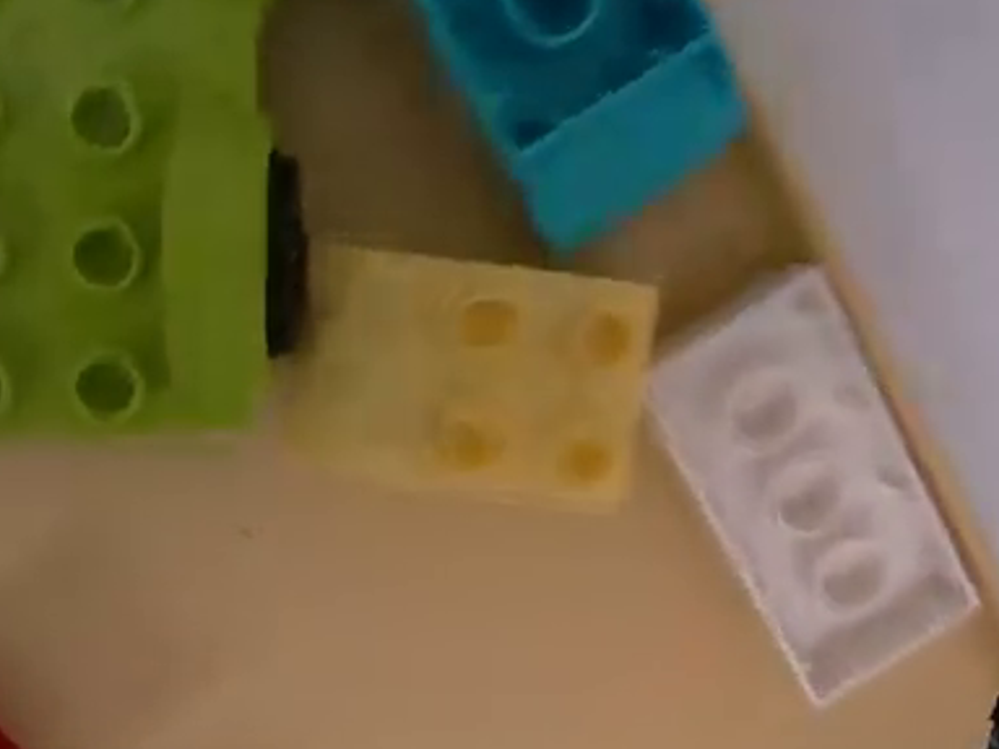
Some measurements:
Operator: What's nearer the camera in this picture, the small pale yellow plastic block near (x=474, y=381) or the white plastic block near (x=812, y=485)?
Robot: Of the small pale yellow plastic block near (x=474, y=381) and the white plastic block near (x=812, y=485), the lower depth value goes to the small pale yellow plastic block.
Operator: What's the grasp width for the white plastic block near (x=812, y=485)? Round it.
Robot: From the image, the width of the white plastic block near (x=812, y=485) is estimated at 3 centimetres.
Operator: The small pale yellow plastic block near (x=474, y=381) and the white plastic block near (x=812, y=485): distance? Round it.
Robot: The distance from the small pale yellow plastic block near (x=474, y=381) to the white plastic block near (x=812, y=485) is 6 centimetres.
